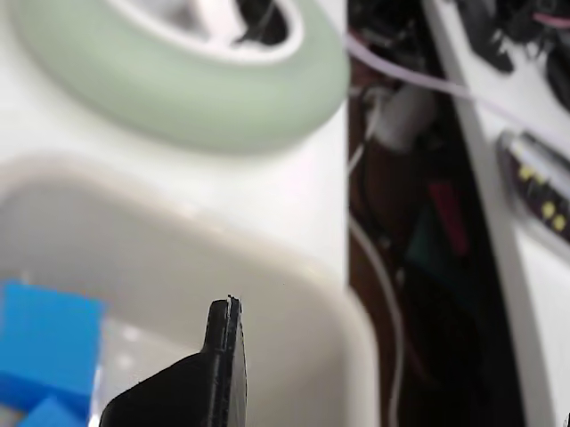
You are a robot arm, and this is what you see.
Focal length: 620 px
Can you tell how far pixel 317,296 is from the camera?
The depth is 31 centimeters.

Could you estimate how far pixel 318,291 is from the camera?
Approximately 31 centimeters.

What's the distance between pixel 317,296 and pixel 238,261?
The distance is about 4 centimeters.

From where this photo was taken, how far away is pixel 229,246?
Approximately 30 centimeters.

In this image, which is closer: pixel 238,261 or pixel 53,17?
Pixel 238,261 is closest.

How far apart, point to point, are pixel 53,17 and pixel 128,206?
Approximately 17 centimeters.

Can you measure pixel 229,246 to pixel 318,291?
Looks like 5 centimeters.

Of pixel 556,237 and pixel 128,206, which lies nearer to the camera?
Pretty sure it's pixel 128,206.

